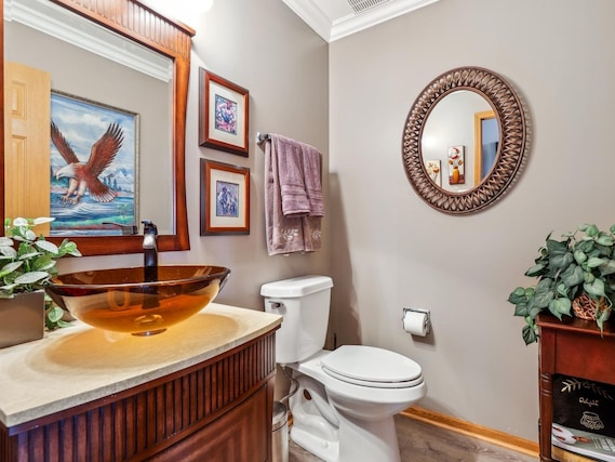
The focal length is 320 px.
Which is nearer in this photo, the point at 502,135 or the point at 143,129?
the point at 143,129

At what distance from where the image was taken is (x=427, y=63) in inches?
72.2

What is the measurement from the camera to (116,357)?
2.22 feet

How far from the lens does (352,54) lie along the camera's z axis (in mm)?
2128

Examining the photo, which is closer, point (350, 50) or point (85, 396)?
point (85, 396)

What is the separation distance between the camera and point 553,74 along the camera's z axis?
4.89ft

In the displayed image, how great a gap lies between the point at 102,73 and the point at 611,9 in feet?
6.84

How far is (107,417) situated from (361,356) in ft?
4.08

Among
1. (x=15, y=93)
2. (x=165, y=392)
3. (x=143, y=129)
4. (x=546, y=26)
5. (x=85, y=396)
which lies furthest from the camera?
(x=546, y=26)

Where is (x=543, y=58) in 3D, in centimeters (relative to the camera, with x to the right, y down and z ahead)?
(114, -83, 151)

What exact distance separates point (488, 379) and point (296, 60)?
2.10 meters

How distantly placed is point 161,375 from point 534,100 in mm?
1899

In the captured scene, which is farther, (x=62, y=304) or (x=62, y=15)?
(x=62, y=15)

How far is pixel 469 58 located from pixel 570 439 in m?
1.80

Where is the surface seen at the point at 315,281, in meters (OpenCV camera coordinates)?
(0.04, 0.27, 1.72)

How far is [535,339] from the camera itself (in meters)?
1.26

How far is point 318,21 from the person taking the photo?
2.07 meters

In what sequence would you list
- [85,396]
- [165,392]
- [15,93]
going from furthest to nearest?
[15,93] > [165,392] > [85,396]

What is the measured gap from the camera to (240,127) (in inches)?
60.9

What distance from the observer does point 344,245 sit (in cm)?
218

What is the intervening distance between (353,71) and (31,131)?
1.79 meters

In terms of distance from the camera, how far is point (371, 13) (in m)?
1.99

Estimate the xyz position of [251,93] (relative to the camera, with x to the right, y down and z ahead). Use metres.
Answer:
(-0.28, -0.69, 1.63)
